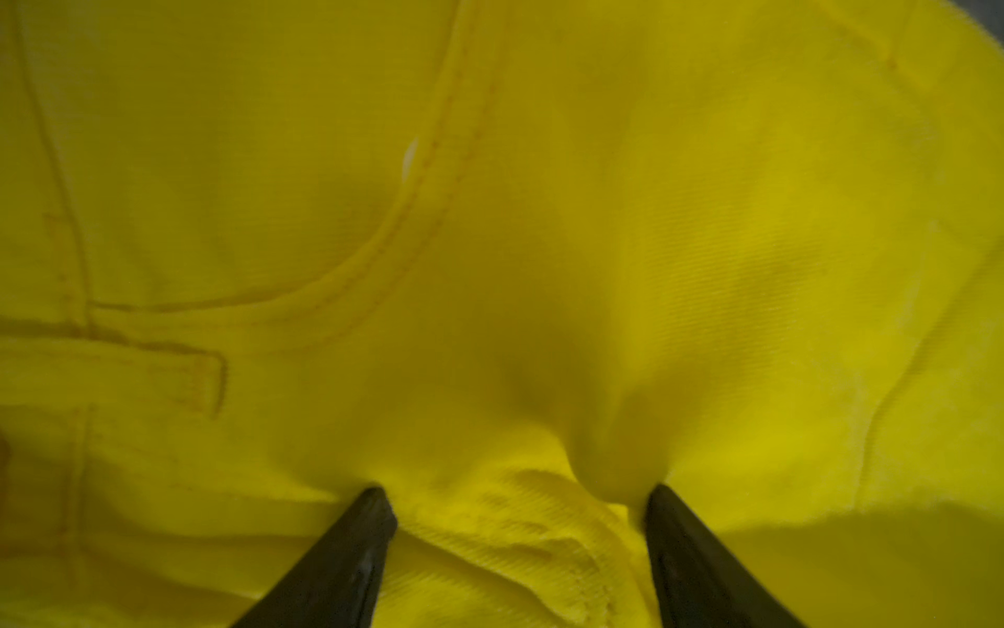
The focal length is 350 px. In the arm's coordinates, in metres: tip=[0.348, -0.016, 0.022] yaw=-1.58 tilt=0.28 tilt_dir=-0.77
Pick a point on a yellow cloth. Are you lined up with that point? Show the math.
Yellow cloth: pixel (674, 269)
Where the gripper would land: (505, 508)
Error right in the picture ≈ 0.041 m
Error up in the picture ≈ 0.059 m
Picture right, in the arm's axes = (cos(yaw), sin(yaw)) = (cos(-1.58), sin(-1.58)) = (-0.009, -1.000)
Picture up, in the arm's axes = (-sin(yaw), cos(yaw)) = (1.000, -0.009)
Move = error right * picture right + error up * picture up = 0.041 * (-0.009, -1.000) + 0.059 * (1.000, -0.009) = (0.059, -0.042) m
Target = tip + move = (0.348, -0.016) + (0.059, -0.042) = (0.407, -0.058) m
Length of the move = sqrt(0.059^2 + (-0.042)^2) = 0.072 m
Lined up (within 0.02 m)? 0.072 >= 0.02, so no
